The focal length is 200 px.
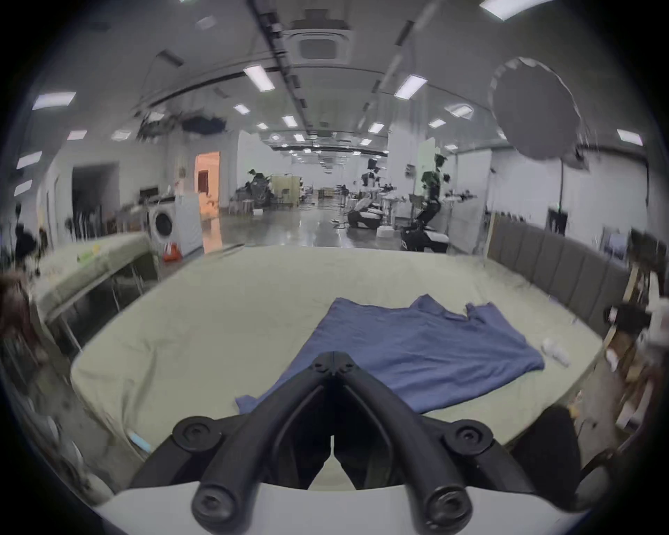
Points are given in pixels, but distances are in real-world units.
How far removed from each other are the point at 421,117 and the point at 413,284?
22.660ft

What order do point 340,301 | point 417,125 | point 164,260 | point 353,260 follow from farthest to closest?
1. point 417,125
2. point 164,260
3. point 353,260
4. point 340,301

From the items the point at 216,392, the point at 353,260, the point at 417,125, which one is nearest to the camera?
the point at 216,392

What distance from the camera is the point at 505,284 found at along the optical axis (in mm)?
807

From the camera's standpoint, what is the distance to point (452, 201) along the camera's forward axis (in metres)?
2.378

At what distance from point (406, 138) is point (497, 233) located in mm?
5790

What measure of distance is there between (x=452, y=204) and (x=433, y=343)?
3711mm

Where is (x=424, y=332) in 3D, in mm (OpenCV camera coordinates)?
(247, 176, 487)

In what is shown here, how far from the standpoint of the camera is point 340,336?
47.4 centimetres

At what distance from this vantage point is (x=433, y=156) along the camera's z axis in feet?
10.238

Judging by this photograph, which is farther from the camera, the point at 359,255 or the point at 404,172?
the point at 404,172

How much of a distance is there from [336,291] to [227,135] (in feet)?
26.033

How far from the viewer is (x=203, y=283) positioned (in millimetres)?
686

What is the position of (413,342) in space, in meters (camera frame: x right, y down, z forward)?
(0.199, 0.189, 0.454)

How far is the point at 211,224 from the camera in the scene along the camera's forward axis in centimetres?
447.5

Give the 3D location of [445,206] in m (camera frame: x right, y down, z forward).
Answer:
(2.240, -1.250, 3.454)

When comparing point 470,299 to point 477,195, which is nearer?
point 470,299

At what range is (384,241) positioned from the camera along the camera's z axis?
3342 mm

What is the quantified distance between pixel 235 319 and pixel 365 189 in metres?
4.113

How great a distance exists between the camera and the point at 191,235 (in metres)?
2.295

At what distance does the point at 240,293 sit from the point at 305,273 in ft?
0.942

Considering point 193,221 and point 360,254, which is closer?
point 360,254

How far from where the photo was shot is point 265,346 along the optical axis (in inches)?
16.79
